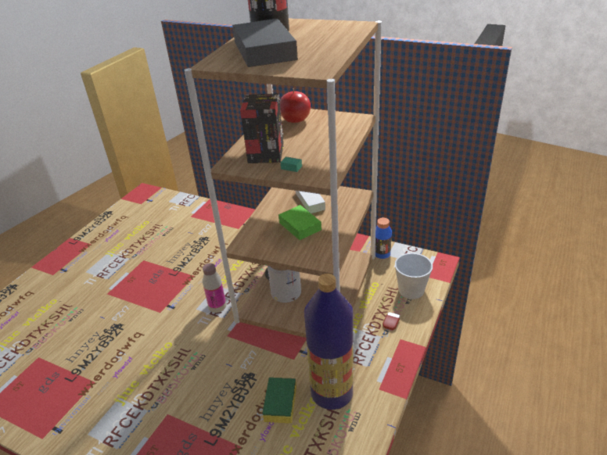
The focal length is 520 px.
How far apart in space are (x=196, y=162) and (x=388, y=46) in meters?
0.91

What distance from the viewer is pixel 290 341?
46.90 inches

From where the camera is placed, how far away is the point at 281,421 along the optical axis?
1.02 m

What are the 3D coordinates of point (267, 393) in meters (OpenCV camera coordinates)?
(-0.073, 0.334, 1.046)

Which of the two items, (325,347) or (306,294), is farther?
(306,294)

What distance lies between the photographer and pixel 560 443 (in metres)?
1.90

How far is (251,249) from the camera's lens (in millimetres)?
1125

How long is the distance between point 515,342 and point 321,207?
1.49m

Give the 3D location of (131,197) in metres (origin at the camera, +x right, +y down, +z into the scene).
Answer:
(-0.569, -0.100, 1.730)

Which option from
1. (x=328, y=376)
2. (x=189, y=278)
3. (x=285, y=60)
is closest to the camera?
(x=285, y=60)

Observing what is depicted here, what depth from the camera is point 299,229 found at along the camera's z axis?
113.2 cm

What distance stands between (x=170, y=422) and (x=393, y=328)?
518mm

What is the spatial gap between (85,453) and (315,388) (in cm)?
45.7

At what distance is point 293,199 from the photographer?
1.27 meters

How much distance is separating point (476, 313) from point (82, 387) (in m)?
1.83

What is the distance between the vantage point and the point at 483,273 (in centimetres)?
264.7

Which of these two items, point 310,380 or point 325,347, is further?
point 310,380

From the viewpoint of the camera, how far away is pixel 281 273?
1209 millimetres

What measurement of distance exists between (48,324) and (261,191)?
0.91 metres

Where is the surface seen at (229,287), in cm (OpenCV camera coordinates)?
(-16.7, 13.5, 117.6)

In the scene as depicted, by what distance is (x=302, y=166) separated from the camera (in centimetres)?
99.8

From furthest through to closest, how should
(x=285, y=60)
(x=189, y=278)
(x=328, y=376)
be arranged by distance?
1. (x=189, y=278)
2. (x=328, y=376)
3. (x=285, y=60)

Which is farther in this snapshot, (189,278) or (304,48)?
(189,278)
